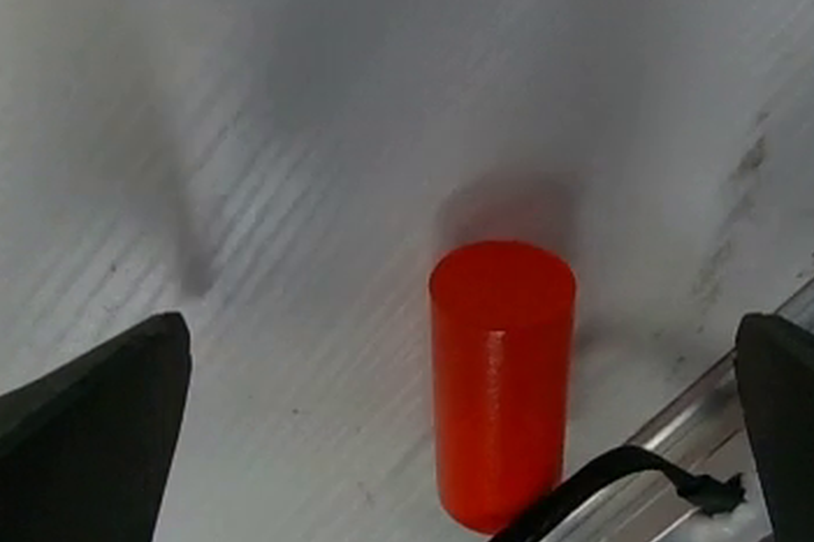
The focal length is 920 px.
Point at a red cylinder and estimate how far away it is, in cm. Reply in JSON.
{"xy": [502, 297], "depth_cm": 13.7}
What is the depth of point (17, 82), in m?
0.12
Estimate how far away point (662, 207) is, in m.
0.15
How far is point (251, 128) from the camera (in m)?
0.13
